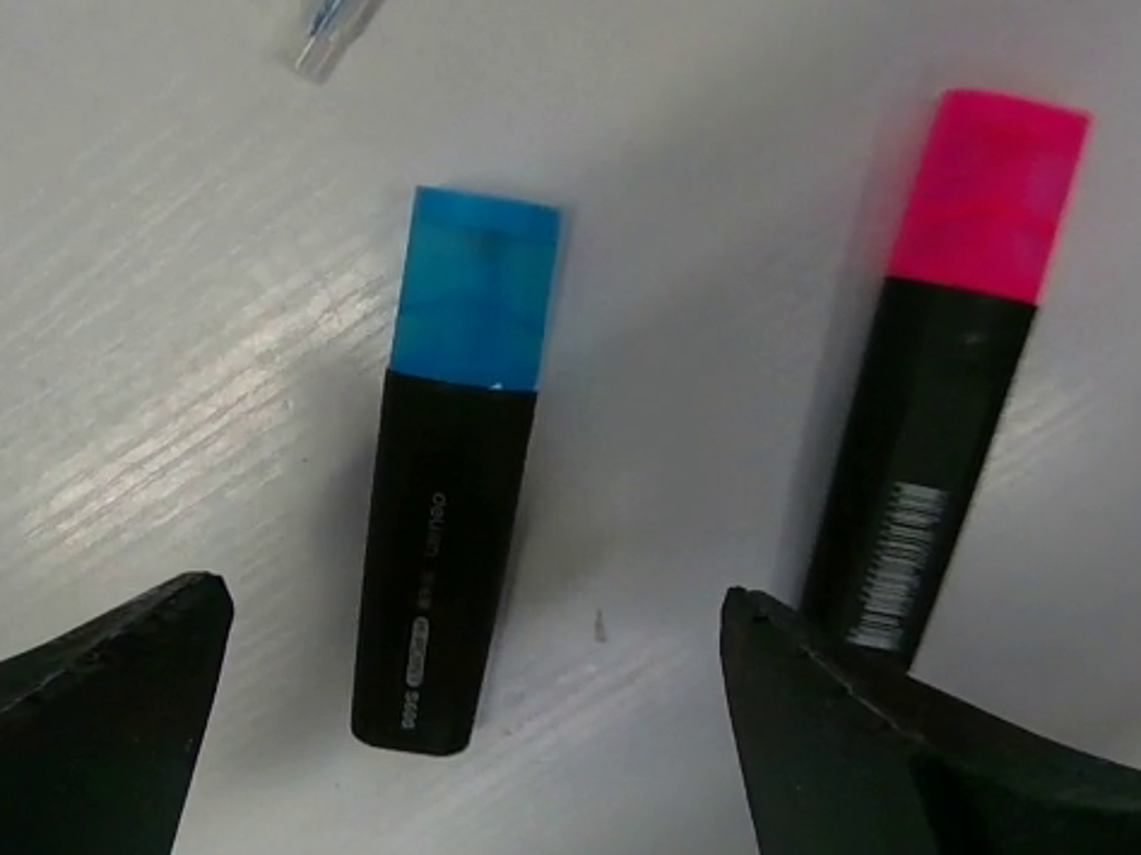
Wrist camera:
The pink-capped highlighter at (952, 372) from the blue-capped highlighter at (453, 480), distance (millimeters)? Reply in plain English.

The blue-capped highlighter at (453, 480) lies at a distance from the pink-capped highlighter at (952, 372) of about 90 mm.

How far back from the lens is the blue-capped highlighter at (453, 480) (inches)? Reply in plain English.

The depth of the blue-capped highlighter at (453, 480) is 6.7 in.

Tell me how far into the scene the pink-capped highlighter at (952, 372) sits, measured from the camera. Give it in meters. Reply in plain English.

Measured from the camera, the pink-capped highlighter at (952, 372) is 0.165 m away.

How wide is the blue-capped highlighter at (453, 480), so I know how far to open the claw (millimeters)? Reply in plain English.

The blue-capped highlighter at (453, 480) measures 27 mm across.

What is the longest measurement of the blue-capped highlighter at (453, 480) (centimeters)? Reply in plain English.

The true length of the blue-capped highlighter at (453, 480), not its pixel size, is 10.4 cm.

